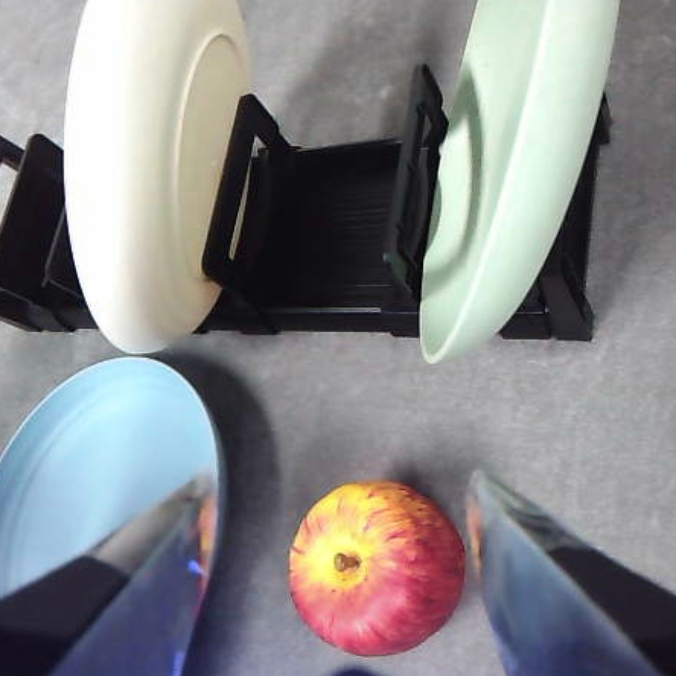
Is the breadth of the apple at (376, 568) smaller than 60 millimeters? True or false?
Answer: False.
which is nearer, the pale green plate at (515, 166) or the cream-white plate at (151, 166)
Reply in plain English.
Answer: Looking at the pale green plate at (515, 166) and the cream-white plate at (151, 166), what sits nearer the lens is the pale green plate.
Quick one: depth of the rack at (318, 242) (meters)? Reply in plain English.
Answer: The estimated depth of the rack at (318, 242) from the camera is 0.408 meters.
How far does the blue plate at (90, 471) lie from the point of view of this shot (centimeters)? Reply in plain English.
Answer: The camera is separated from the blue plate at (90, 471) by 43.6 centimeters.
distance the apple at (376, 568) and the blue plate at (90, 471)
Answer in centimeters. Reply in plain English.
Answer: The distance of the apple at (376, 568) from the blue plate at (90, 471) is about 24.2 centimeters.
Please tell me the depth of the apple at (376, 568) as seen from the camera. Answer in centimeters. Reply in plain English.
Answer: Along the camera's viewing axis, the apple at (376, 568) is 26.8 centimeters out.
